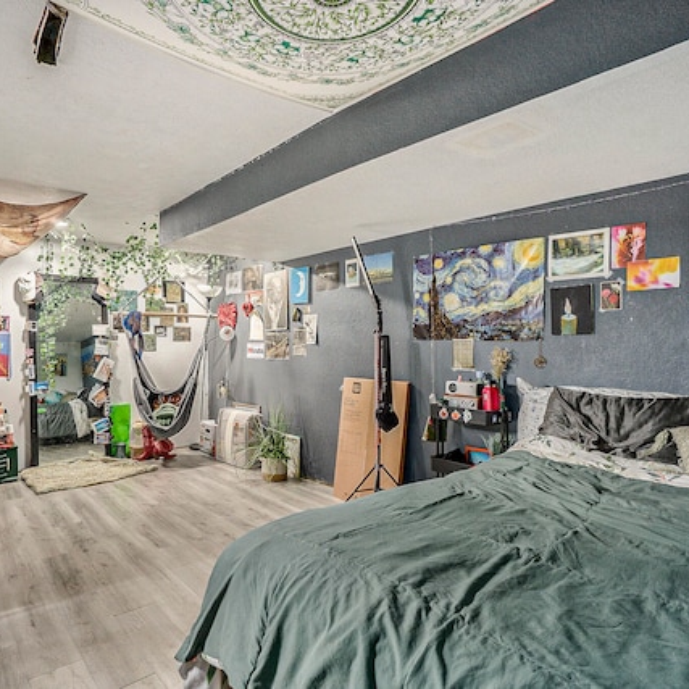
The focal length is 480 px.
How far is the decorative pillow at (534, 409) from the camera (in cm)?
276.6
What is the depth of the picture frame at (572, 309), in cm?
274.2
